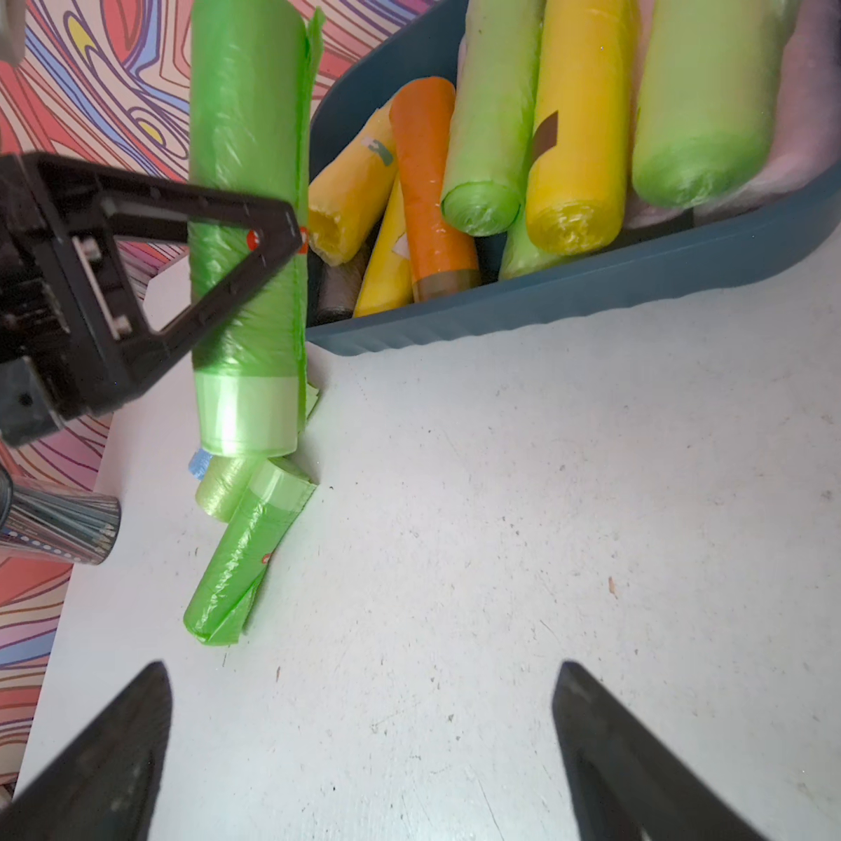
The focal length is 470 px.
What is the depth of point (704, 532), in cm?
21.8
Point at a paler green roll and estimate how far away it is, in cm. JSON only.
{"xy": [254, 45], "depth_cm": 15.9}
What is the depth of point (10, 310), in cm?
13.3
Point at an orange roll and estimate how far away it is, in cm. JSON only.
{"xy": [441, 249], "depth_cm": 30.6}
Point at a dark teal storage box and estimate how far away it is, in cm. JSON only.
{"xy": [736, 252], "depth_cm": 19.8}
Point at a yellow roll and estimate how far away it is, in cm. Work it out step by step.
Position in the image: (348, 190)
Edge pixels: (329, 164), (386, 201)
Size in pixels = √((386 - 329)² + (201 - 164)²) = 68 px
Actual size ≈ 5.1 cm
Depth = focal length × actual size / size in pixels = 470 × 5.1 / 68 = 35.2 cm
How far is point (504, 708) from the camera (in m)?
0.251
